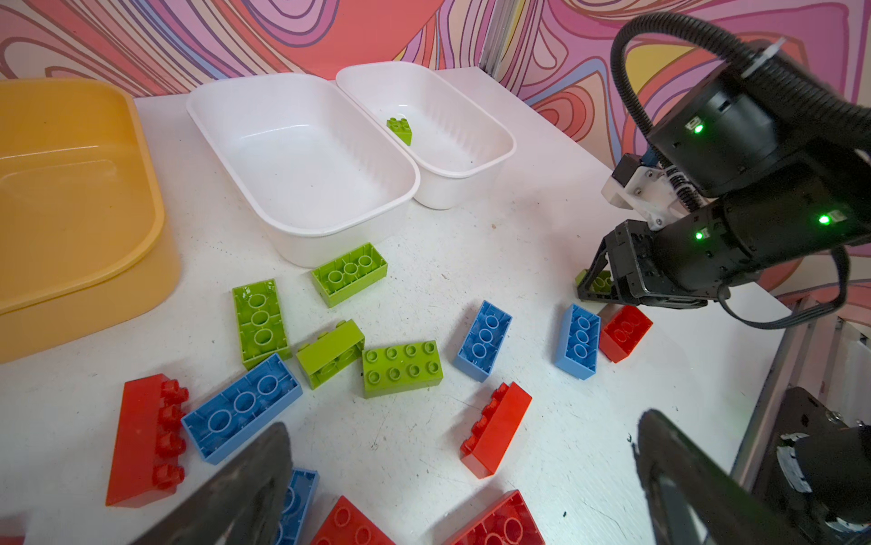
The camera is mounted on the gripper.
Is it true that the red lego seen at (146, 473) is closer to the camera than the blue lego seen at (579, 332)? -> Yes.
If a torch held at the camera lights two identical objects, which ends up lit more strongly, the red lego seen at (146, 473) or the blue lego seen at (579, 332)? -> The red lego.
Reading the photo as a north-up map, which of the blue brick seen at (222, 424) or the blue lego seen at (579, 332) would you reach first when walking in from its southern edge? -> The blue brick.
In a copy of this image mirrored top-to-bottom, is the blue lego seen at (579, 332) to the right or left of the red lego seen at (146, 473)? -> Right.
Should the operator aim the camera further left or right to frame the yellow tub seen at (89, 252) in the middle? -> Left.
Zoomed in at the top of this image and scrolling down, which of the blue lego seen at (579, 332) or the blue brick seen at (222, 424) comes into view first? -> The blue lego.
